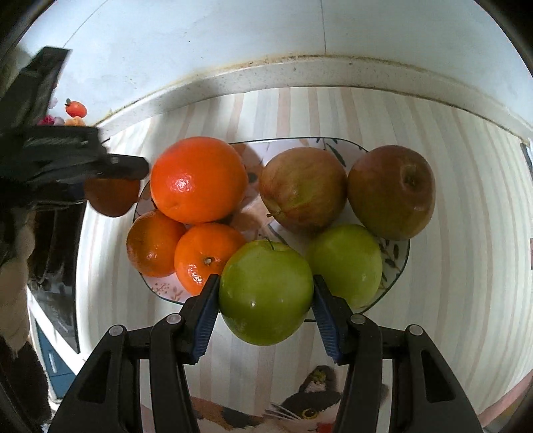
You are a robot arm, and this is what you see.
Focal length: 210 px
Does moving the fruit plate located at <250, 220> to where the green apple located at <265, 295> is mean moving it farther from the camera or closer to the camera? Answer in JSON.
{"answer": "closer"}
Ignoring horizontal offset, is the fruit plate located at <250, 220> down or up from the green apple in the frame? Answer in JSON.
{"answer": "up"}
Would the robot find the green apple too wide for its fingers, which open to 10 centimetres? Answer in JSON.
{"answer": false}
